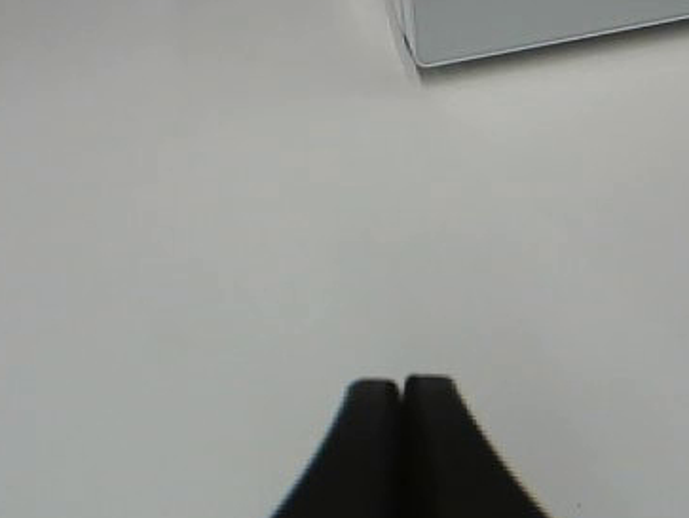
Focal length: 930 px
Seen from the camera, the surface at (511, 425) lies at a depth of 0.374 m.
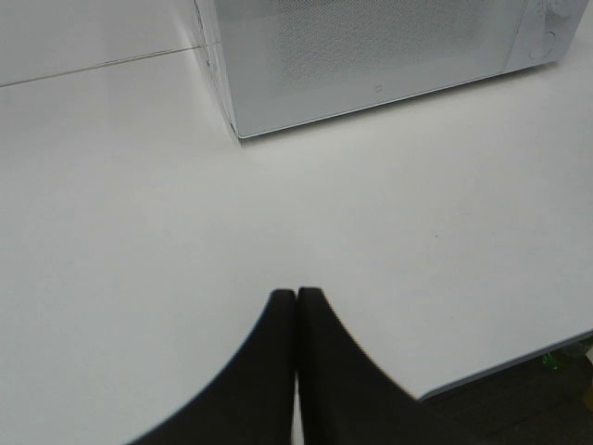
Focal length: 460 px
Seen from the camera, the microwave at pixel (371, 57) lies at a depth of 0.500 m.
